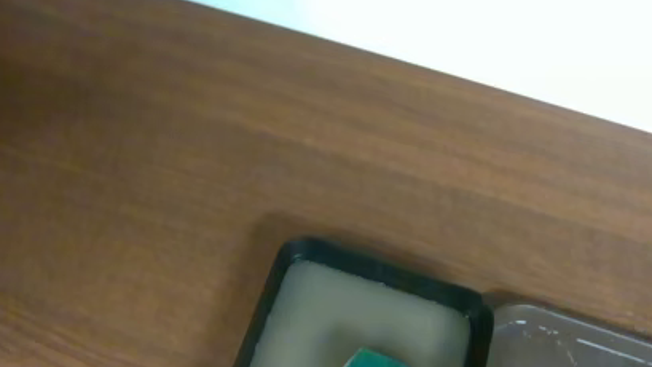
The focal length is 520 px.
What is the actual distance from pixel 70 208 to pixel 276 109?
0.224 m

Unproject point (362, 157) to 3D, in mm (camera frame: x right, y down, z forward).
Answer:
(38, -26, 540)

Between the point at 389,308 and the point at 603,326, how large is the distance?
0.198 meters

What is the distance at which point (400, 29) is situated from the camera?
1.909ft

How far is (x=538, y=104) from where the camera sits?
598mm

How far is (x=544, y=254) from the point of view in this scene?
49.7 centimetres

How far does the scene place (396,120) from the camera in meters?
0.569

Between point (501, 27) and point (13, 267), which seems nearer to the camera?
point (13, 267)

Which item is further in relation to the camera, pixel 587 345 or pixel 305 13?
pixel 305 13

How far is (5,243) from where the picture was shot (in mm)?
460

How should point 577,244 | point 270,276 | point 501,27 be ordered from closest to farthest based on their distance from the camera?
point 270,276 < point 577,244 < point 501,27

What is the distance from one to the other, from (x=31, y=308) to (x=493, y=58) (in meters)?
0.514

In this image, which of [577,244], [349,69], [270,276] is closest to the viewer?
[270,276]

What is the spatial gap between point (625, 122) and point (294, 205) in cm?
39.8

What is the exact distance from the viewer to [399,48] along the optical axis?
60.4 cm

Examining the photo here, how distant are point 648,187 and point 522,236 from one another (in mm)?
169

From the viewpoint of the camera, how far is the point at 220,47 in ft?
1.979

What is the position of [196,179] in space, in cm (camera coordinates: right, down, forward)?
(-12.5, -0.3, 51.0)

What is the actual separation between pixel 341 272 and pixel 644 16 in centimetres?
36.9

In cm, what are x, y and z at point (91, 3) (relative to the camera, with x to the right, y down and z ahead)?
(-27.0, -20.6, 62.1)

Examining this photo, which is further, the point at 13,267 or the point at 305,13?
the point at 305,13

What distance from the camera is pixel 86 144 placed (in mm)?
521

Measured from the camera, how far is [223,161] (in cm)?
52.3
